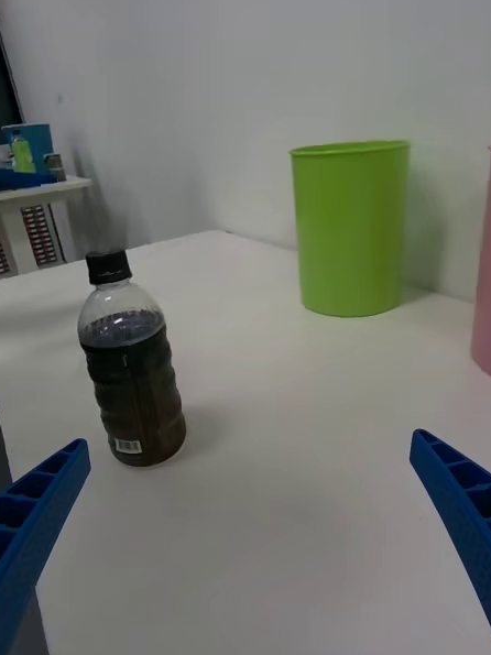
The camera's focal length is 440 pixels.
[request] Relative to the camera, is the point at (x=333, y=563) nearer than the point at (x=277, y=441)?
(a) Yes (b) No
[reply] (a)
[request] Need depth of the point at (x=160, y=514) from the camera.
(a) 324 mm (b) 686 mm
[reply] (a)
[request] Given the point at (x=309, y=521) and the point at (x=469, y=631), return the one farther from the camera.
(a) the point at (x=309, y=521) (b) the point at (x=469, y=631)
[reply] (a)
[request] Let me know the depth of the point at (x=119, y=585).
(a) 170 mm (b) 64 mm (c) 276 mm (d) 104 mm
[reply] (c)
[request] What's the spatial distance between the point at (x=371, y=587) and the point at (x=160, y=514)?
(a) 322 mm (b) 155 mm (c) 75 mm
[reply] (b)
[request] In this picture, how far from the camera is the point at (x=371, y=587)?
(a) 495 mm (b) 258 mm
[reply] (b)
